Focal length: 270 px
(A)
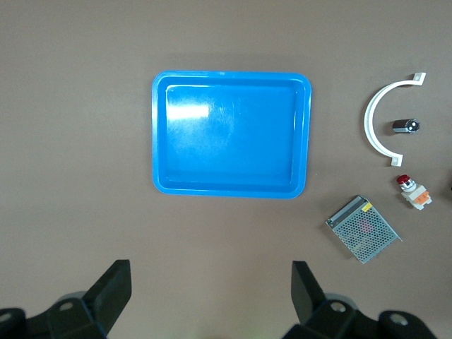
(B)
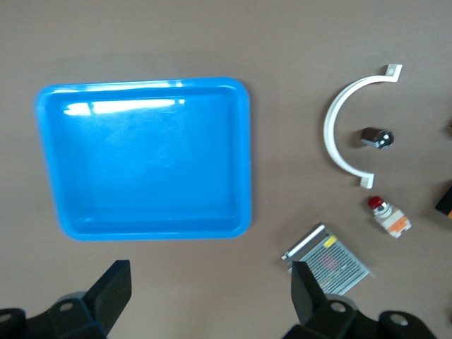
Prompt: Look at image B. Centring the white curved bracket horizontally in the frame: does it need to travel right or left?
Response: Left.

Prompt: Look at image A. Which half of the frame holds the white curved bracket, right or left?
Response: Right.

